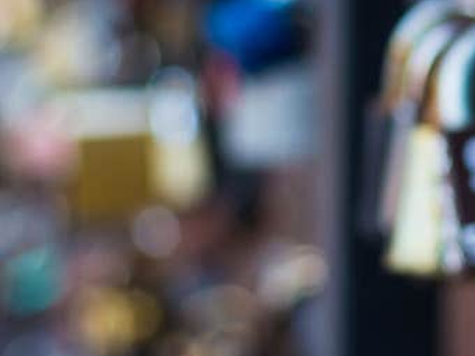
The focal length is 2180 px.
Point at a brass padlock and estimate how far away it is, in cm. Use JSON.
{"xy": [421, 168], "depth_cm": 58.1}
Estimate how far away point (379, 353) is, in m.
0.764
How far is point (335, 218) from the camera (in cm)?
75.0
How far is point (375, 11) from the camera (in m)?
0.743
